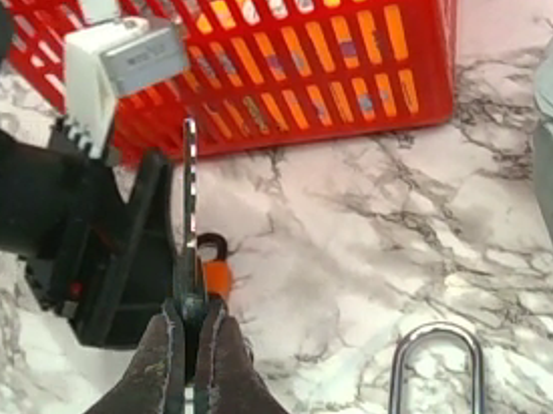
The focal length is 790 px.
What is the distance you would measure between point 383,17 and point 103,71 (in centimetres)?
16.1

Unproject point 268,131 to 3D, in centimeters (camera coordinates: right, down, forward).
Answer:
(-0.6, -5.0, 53.3)

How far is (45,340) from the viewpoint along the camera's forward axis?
0.512 metres

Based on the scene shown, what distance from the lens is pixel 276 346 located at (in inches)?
17.66

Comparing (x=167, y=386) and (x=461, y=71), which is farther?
(x=461, y=71)

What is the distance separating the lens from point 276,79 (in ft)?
1.594

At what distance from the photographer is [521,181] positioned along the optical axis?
1.531 feet

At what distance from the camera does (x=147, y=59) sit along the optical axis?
372mm

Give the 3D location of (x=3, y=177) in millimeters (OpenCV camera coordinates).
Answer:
(-126, -13, 358)

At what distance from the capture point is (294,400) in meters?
0.422

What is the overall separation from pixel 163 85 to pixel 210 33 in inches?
2.33

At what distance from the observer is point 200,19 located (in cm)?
46.2

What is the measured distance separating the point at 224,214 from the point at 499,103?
0.628ft

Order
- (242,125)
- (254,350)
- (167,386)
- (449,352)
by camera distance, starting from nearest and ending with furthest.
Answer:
(167,386), (449,352), (254,350), (242,125)

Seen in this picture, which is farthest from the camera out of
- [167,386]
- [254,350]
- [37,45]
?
[37,45]

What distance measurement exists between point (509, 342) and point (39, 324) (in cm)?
30.4

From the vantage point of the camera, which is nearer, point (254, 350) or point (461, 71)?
point (254, 350)

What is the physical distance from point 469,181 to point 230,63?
160mm

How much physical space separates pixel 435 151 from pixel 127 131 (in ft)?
0.687

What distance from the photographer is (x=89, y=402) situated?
0.467 m

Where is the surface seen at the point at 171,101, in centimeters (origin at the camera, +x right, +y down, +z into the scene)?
(-6.9, -6.9, 51.6)

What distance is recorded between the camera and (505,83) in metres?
0.522

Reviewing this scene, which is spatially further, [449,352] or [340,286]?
[340,286]
